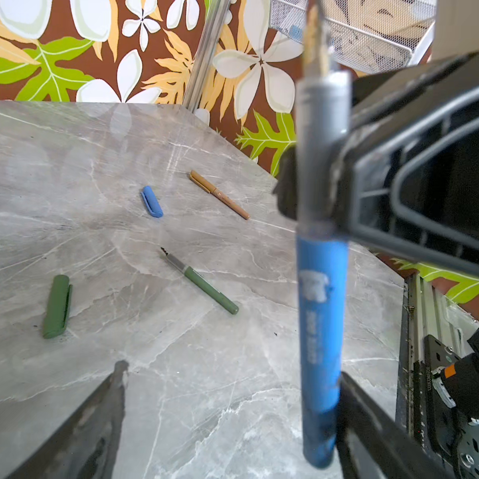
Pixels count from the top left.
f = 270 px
If this photo were cropped to just its left half, would most of the blue pen cap at column 147, row 193 survive the crop?
(1) no
(2) yes
2
To come at the blue pen cap at column 147, row 193 from its side facing away from the gripper, should you approach it from its right or left, in the camera's view?
(1) right
(2) left
2
